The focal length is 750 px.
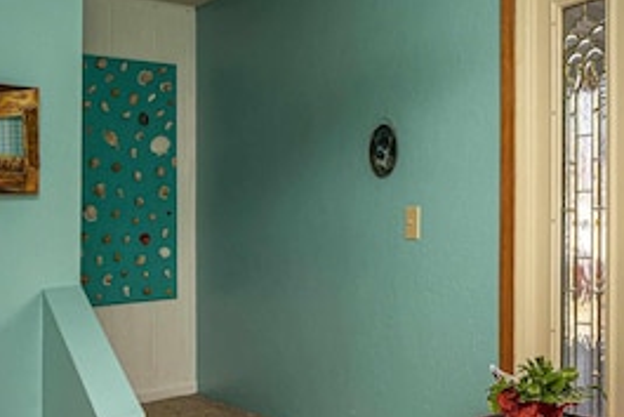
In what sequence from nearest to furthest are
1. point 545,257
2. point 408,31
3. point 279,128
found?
point 545,257
point 408,31
point 279,128

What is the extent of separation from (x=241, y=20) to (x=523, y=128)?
1.97 meters

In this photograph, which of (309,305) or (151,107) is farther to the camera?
(151,107)

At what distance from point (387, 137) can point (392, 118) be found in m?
0.07

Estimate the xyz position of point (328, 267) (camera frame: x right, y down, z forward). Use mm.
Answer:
(81, 264, 3287)

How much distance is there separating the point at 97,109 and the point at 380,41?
1.68 m

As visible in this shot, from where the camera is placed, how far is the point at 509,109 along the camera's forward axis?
246 centimetres

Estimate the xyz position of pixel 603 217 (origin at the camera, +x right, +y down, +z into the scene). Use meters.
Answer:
(0.90, 0.03, 2.21)

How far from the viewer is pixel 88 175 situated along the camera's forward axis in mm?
3979

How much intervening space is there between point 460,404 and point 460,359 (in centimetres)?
16

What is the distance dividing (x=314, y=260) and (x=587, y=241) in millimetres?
1406

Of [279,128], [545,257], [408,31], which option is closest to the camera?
[545,257]

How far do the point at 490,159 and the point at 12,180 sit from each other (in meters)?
1.62

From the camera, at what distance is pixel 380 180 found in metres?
3.00

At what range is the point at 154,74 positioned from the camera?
4212mm

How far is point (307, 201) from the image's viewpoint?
11.3ft

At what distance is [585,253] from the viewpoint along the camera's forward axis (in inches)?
89.3

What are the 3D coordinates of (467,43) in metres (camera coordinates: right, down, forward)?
(0.55, -0.57, 2.66)

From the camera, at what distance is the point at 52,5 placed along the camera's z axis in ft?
9.45

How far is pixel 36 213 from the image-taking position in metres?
2.78

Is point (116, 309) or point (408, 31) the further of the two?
point (116, 309)

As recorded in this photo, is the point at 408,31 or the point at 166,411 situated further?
the point at 166,411

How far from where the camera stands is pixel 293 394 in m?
3.48
